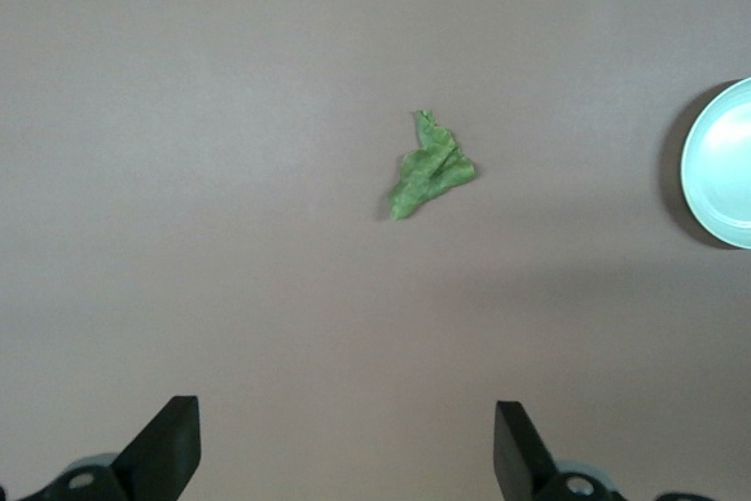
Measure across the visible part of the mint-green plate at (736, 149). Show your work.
True size ≈ 18.2 cm
Opposite edges: (735, 84), (735, 245)
Size in the image = 245 - 84 = 161 px
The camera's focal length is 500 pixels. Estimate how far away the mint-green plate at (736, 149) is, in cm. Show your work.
Depth = focal length · true size / size in the image = 500 · 18.2 / 161 = 56.5 cm
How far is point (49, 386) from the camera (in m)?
0.65
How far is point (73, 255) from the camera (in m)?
0.62
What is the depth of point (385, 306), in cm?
62.0
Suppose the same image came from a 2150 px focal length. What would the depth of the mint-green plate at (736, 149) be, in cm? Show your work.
Depth = focal length · true size / size in the image = 2150 · 18.2 / 161 = 243.0 cm
